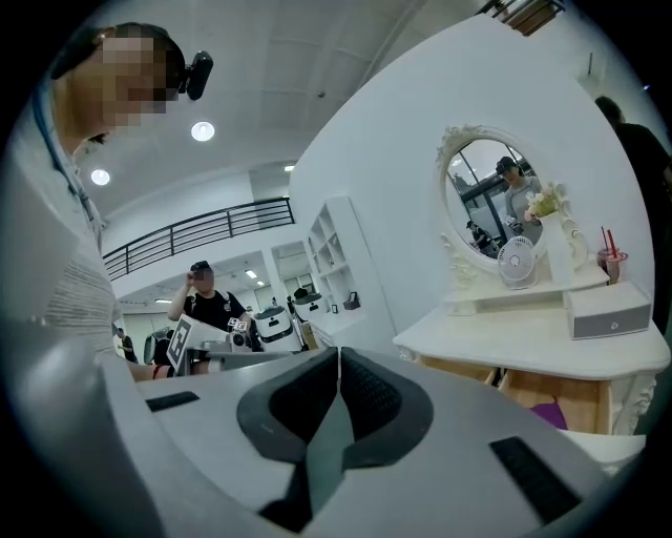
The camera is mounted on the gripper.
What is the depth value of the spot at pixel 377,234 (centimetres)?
The spot at pixel 377,234 sits about 129.3 centimetres away.
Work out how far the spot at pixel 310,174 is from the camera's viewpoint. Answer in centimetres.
Somewhere near 219.6 centimetres.
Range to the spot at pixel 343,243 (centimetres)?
Close to 140.5 centimetres.
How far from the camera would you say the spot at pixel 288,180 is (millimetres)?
Approximately 4071 millimetres.
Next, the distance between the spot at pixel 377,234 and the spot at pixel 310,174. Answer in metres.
That's roughly 1.650 metres.
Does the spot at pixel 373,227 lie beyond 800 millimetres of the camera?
Yes
